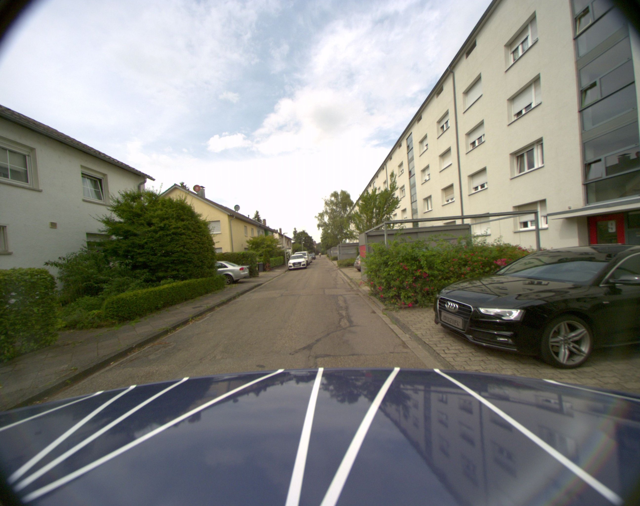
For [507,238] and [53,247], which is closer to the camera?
[53,247]

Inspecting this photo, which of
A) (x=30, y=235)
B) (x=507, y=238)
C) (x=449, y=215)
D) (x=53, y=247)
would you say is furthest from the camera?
(x=449, y=215)

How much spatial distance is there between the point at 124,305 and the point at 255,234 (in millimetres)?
25539

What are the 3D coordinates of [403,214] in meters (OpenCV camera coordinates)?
(10.21, -5.05, 27.91)

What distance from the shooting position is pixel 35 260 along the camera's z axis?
7.18m

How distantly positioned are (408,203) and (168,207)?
77.9 ft

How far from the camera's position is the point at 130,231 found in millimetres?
7753

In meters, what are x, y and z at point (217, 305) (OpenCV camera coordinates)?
(-3.70, 1.78, 8.01)

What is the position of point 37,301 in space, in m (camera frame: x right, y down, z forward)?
(-5.03, 0.81, 3.99)

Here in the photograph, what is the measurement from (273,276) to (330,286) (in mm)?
8754

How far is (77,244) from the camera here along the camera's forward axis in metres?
8.47

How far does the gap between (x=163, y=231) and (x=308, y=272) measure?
12297mm

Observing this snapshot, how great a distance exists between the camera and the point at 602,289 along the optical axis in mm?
2833

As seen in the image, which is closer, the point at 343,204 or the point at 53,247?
the point at 53,247

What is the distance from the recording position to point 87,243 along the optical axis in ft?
29.5

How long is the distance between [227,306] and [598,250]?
14.6 meters

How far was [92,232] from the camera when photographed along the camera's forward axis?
29.7 feet

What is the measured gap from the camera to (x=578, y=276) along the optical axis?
4038 millimetres

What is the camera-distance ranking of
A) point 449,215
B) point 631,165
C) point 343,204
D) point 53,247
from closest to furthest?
point 53,247 → point 631,165 → point 449,215 → point 343,204

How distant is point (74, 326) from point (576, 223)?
54.9ft

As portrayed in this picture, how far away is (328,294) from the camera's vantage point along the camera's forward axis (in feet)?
29.7

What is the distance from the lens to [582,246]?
29.2 ft

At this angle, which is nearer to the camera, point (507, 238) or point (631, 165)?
point (631, 165)
